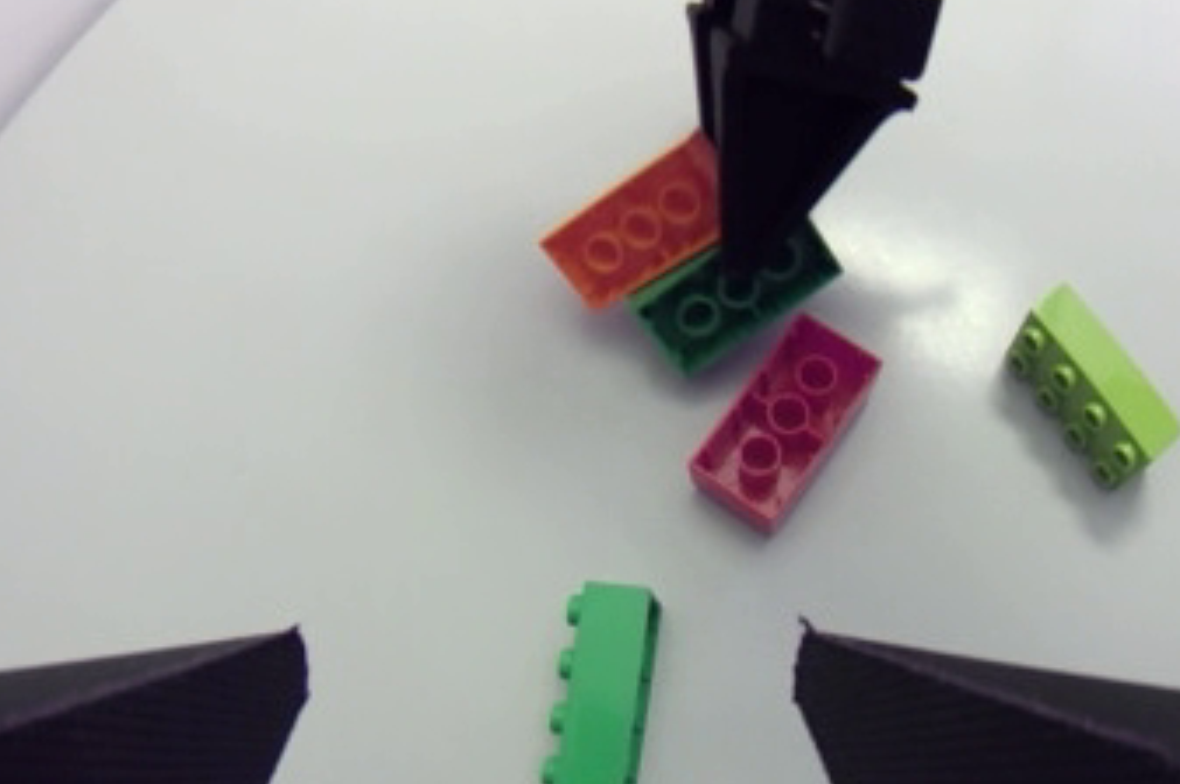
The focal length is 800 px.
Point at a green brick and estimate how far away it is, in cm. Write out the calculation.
Pixel: (607, 691)
Edges: (560, 690), (647, 703)
Size in pixels = sqrt((647 - 560)^2 + (703 - 690)^2) = 88 px
True size: about 2.4 cm
Depth = focal length * true size / size in pixels = 800 * 2.4 / 88 = 21.8 cm
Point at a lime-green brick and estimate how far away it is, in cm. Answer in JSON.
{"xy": [1097, 390], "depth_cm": 20.1}
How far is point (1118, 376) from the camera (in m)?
0.199
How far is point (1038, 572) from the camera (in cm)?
21.6
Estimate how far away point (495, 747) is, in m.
0.240
